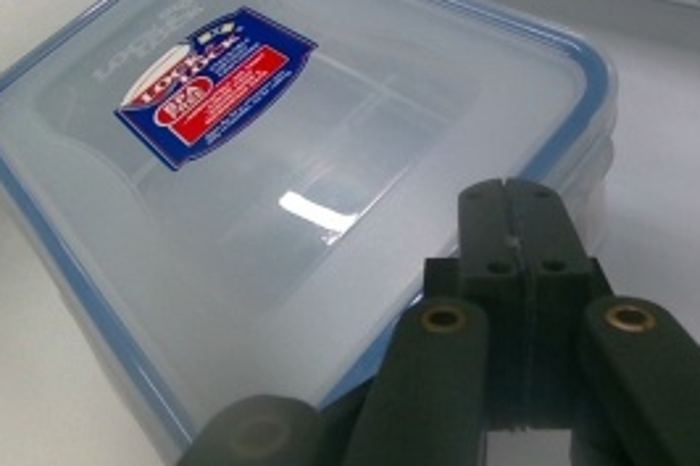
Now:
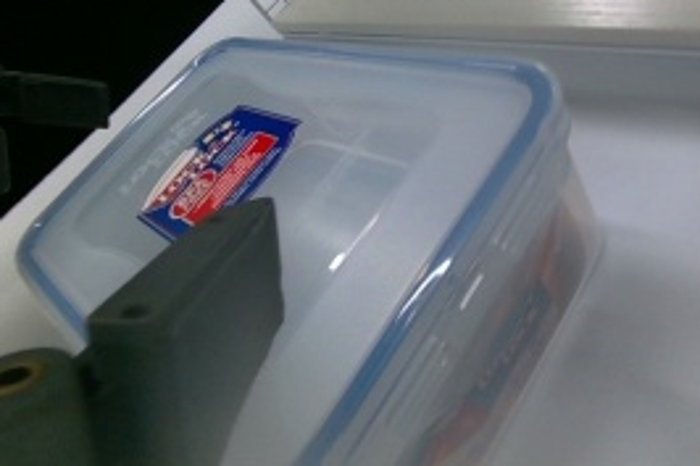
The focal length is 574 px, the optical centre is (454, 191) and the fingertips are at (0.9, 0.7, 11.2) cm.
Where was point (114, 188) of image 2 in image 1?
[86, 70]
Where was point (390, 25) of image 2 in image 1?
out of view
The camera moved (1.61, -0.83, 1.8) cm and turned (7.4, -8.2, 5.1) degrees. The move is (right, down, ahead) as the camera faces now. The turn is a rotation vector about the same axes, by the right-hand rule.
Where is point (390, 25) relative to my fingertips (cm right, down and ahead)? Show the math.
Match in image 1: out of view, so can't triangulate
Depth by eye ~ 31.1 cm
Right of the camera = (x - centre x) * depth / focal length = (390 - 454) * 31.1 / 574 = -3.5 cm
Down from the camera = (y - centre y) * depth / focal length = (25 - 191) * 31.1 / 574 = -9.0 cm
From the fingertips = (right, down, depth) - fingertips = (-3.5, -9.0, 31.1) - (0.9, 0.7, 11.2) = (-4.4, -9.7, 19.9) cm
Between the fingers? no
